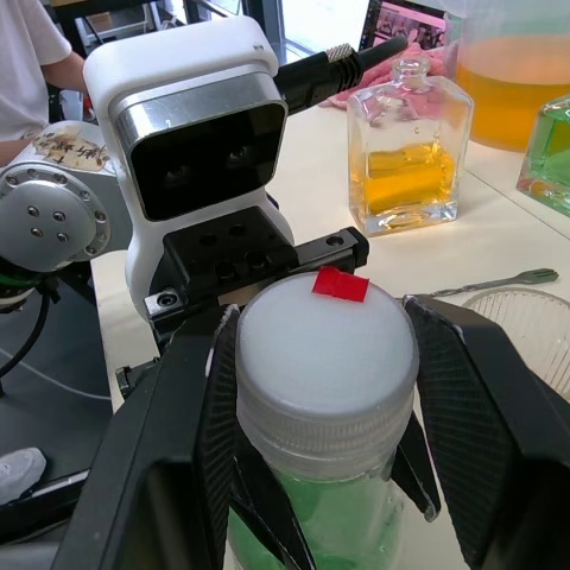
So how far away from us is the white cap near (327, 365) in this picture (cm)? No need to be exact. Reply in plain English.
The distance from the camera to the white cap near (327, 365) is 9cm.
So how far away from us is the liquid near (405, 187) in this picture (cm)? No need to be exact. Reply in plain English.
The distance from the camera to the liquid near (405, 187) is 41cm.
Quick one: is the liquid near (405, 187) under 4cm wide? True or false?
False
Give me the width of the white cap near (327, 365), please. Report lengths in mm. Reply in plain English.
The estimated width of the white cap near (327, 365) is 34mm.
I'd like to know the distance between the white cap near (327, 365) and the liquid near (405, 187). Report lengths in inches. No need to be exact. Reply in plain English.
A string stretched from the white cap near (327, 365) to the liquid near (405, 187) would measure 14in.
